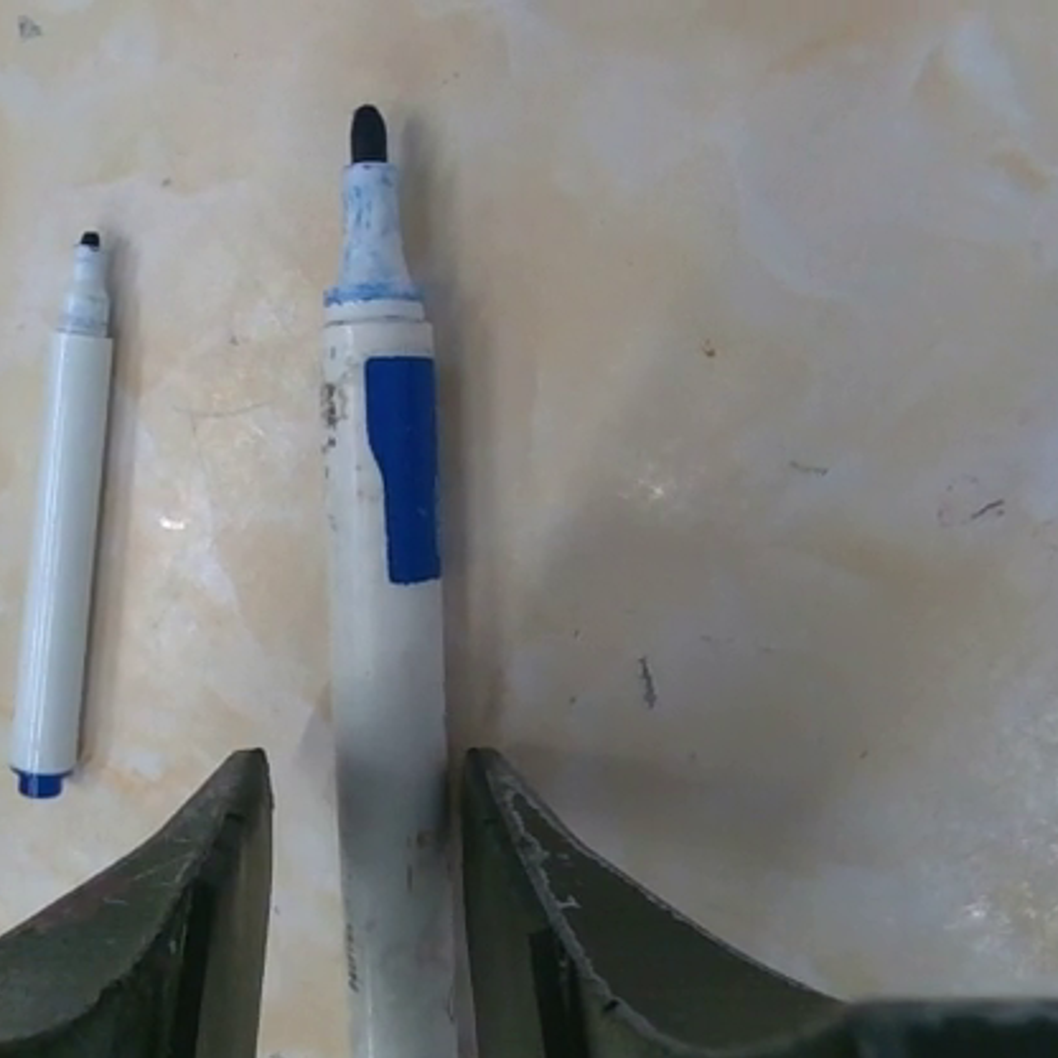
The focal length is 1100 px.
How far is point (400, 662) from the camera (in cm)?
14.2
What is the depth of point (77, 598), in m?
0.17
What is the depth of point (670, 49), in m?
0.13
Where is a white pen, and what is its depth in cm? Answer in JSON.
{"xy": [72, 433], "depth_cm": 16.0}
